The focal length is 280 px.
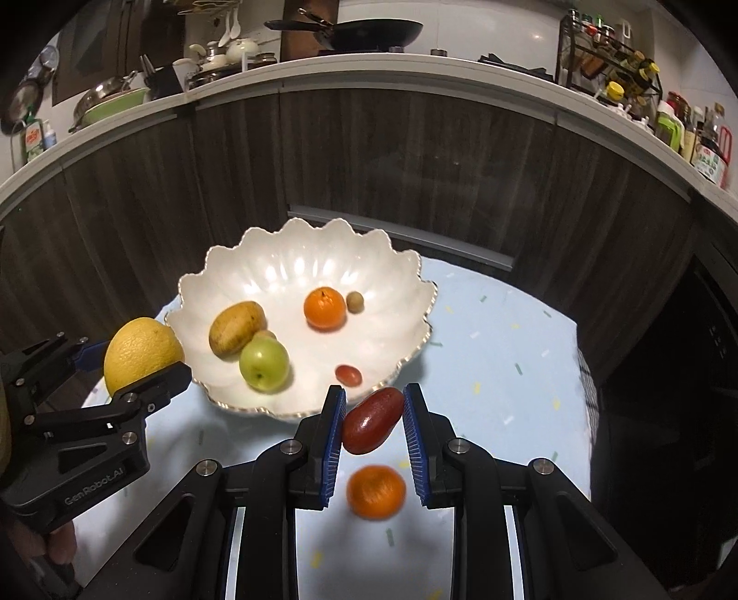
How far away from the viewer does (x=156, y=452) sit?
0.643 ft

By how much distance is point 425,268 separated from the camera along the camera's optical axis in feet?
1.370

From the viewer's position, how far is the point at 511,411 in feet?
0.838

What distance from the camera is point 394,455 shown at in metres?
0.228

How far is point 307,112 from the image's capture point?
501mm

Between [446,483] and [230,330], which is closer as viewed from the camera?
[446,483]

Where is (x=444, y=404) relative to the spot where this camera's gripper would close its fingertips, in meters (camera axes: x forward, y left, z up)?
(0.136, -0.069, -0.048)

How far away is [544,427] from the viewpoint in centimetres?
23.8

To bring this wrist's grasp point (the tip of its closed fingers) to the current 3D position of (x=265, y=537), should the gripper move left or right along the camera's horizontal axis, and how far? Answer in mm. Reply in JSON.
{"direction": "left", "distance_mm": 22}

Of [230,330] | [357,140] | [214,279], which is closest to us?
[230,330]

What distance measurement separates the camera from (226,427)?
0.764 ft

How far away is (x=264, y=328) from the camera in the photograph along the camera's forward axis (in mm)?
317

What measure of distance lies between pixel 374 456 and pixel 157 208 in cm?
89.8

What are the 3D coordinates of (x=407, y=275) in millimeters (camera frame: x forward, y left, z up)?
(326, -40, 50)

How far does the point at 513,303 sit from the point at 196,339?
1.320ft

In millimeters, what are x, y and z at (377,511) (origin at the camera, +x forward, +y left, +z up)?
(172, -3, -138)

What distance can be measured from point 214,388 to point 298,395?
8.0 cm

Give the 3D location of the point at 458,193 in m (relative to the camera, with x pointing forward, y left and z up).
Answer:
(0.519, -0.173, 0.252)

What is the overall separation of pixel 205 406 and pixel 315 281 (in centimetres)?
21.3

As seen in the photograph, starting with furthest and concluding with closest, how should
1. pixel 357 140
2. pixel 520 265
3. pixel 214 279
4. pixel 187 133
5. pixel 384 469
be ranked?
pixel 187 133 > pixel 520 265 > pixel 357 140 > pixel 214 279 > pixel 384 469

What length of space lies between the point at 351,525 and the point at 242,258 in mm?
333

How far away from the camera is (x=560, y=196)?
1.399ft

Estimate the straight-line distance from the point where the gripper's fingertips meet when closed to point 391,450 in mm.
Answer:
130

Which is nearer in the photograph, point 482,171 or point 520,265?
point 482,171

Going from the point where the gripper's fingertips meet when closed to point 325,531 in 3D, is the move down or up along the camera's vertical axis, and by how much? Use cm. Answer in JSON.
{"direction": "down", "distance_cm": 13.1}

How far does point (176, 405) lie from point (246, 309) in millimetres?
133
